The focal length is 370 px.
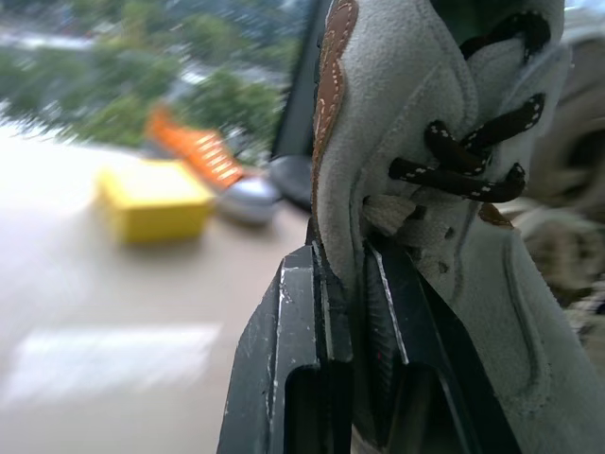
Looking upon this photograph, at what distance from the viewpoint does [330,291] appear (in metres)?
0.073

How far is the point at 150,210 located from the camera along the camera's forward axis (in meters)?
0.353

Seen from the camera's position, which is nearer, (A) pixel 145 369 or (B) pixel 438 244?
(B) pixel 438 244

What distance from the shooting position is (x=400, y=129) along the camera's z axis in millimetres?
80

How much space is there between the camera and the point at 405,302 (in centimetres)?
7.0

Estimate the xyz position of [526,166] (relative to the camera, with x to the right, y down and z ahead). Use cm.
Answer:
(5.3, -1.4, 9.0)

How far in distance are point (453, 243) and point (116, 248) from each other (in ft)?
1.026

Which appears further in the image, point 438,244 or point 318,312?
point 438,244

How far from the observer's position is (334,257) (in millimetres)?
82

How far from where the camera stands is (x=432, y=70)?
7.7cm

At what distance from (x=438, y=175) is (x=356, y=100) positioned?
0.079 ft

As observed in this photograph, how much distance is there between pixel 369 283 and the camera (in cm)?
8.0

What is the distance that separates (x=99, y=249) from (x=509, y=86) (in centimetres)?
33.3

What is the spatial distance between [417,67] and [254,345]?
6.4 centimetres

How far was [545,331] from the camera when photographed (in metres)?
0.093

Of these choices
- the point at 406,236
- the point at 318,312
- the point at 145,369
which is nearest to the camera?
the point at 318,312

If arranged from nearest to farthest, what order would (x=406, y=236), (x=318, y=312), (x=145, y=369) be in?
(x=318, y=312) → (x=406, y=236) → (x=145, y=369)

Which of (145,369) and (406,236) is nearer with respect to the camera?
(406,236)

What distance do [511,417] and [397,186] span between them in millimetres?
60

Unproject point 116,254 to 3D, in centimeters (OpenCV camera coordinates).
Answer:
(-16.7, 2.5, 32.3)

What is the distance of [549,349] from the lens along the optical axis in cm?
9.2

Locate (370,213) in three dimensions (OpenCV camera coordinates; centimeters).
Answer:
(1.4, -0.3, 8.5)

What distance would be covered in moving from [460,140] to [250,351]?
0.207ft
